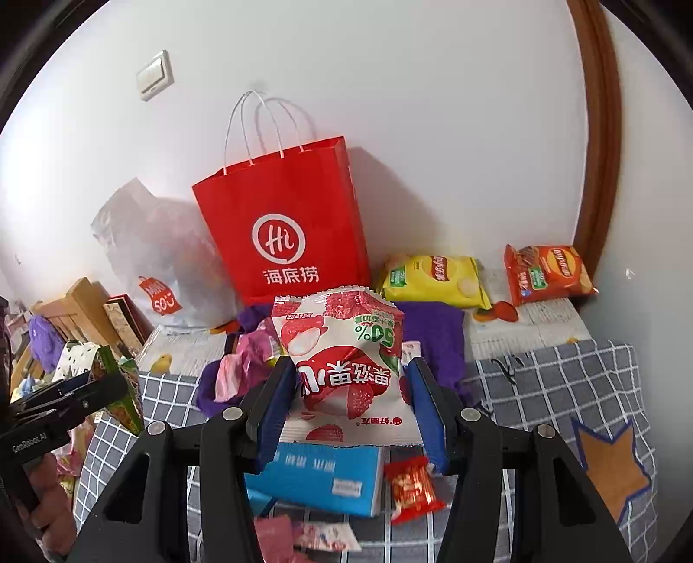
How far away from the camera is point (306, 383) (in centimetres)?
10.1

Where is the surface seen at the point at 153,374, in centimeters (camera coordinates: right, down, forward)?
(-35.5, 14.6, 36.7)

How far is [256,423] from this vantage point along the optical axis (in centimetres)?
7.0

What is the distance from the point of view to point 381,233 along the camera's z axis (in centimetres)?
46.3

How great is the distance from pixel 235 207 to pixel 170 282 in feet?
0.60

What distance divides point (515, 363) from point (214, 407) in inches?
15.80

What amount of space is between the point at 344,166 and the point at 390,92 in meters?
0.15

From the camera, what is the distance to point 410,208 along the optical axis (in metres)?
0.43

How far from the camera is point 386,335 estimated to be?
0.363 ft

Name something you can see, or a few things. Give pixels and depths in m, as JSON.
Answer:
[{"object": "small red candy packet", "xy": [412, 485], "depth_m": 0.202}, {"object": "orange chip bag", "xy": [546, 273], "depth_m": 0.379}, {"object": "grey checked blanket", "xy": [563, 381], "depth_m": 0.258}, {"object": "yellow chip bag", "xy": [438, 277], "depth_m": 0.416}, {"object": "blue box", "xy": [321, 477], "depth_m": 0.195}]

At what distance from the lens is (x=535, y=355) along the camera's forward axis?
0.30 m

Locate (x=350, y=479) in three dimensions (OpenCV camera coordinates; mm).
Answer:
(-1, 161, 191)

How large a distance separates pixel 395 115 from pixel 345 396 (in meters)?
0.39

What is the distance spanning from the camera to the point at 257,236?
1.212 ft

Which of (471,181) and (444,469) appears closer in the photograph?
(444,469)

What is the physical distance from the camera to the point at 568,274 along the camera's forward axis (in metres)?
0.36

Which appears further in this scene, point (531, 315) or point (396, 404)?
point (531, 315)

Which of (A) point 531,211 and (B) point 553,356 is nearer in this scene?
(B) point 553,356
